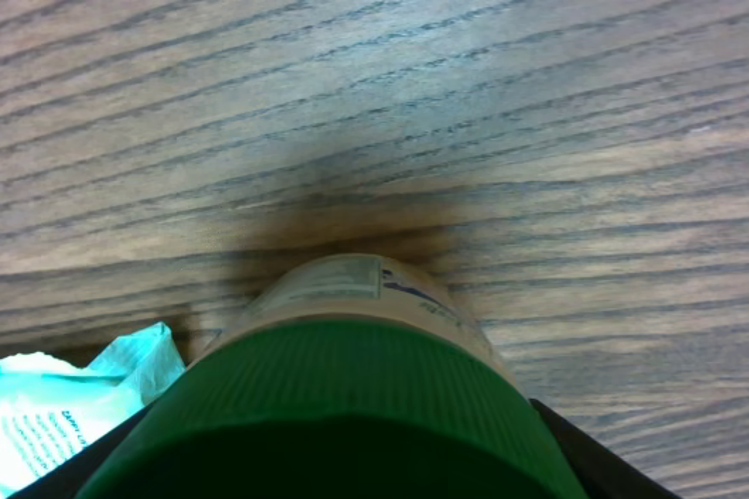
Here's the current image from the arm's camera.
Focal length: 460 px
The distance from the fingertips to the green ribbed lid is 4.4 cm.
